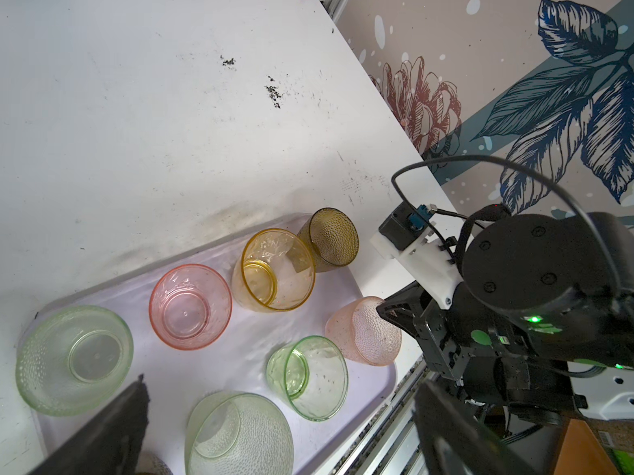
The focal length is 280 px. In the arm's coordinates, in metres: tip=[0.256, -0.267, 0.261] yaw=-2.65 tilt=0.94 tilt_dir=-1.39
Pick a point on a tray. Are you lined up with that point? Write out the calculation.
Tray: pixel (226, 366)
Where the gripper would land if lowered vertically: (190, 377)
Error right in the picture ≈ 0.039 m
Error up in the picture ≈ 0.010 m
Picture right, in the arm's axes = (cos(yaw), sin(yaw)) = (cos(-2.65), sin(-2.65)) = (-0.882, -0.472)
Picture up, in the arm's axes = (-sin(yaw), cos(yaw)) = (0.472, -0.882)
Move = error right × picture right + error up × picture up = 0.039 × (-0.882, -0.472) + 0.010 × (0.472, -0.882) = (-0.030, -0.027) m
Goal = tip + move = (0.256, -0.267) + (-0.030, -0.027) = (0.226, -0.294) m
Length of the move = √((-0.030)² + (-0.027)²) = 0.040 m
Lined up (within 0.02 m)? 0.040 ≥ 0.02, so no
